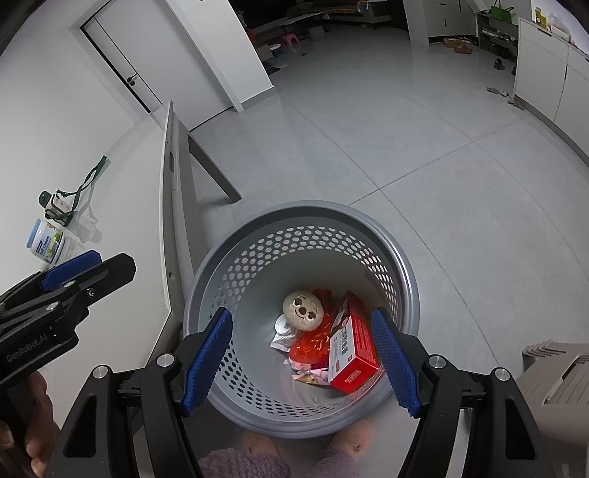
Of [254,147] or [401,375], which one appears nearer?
[401,375]

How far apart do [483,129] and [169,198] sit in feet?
5.764

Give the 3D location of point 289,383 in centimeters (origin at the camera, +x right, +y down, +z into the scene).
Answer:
(-1.2, 26.8, 39.3)

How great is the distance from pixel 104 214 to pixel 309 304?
0.574 metres

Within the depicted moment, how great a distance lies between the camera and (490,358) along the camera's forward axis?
23.53 inches

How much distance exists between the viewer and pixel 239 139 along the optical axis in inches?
72.84

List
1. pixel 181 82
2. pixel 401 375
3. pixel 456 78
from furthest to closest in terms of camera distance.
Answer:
1. pixel 181 82
2. pixel 456 78
3. pixel 401 375

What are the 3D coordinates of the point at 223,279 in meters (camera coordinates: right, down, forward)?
(-0.098, 0.056, 0.324)

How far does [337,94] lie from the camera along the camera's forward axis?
176.8 centimetres

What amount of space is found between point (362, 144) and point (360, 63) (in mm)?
1520

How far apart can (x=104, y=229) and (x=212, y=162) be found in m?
0.834

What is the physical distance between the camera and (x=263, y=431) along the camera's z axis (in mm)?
168

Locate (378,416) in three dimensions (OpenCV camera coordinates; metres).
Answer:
(0.296, 0.622, 0.646)

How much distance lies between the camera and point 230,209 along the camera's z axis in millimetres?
1444

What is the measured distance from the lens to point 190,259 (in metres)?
0.414

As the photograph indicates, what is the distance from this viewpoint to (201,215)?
151.6 cm

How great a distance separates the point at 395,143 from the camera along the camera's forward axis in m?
1.269

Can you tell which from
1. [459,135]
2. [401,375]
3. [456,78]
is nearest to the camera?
[401,375]

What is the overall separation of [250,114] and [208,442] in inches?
96.87

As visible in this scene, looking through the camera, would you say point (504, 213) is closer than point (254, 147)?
Yes

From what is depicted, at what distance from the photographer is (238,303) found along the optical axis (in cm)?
35.5

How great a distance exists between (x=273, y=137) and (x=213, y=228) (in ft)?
2.657
